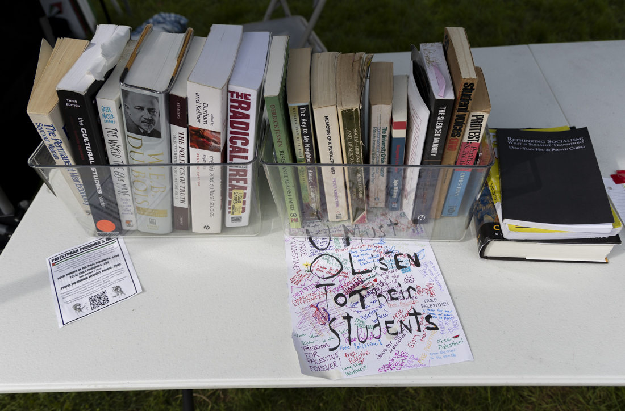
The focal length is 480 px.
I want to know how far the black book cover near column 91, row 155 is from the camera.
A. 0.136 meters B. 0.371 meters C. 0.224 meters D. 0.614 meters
D

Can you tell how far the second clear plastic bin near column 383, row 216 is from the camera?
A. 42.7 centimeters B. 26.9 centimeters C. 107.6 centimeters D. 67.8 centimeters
D

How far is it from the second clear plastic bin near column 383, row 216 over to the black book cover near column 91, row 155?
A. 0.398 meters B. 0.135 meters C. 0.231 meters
A

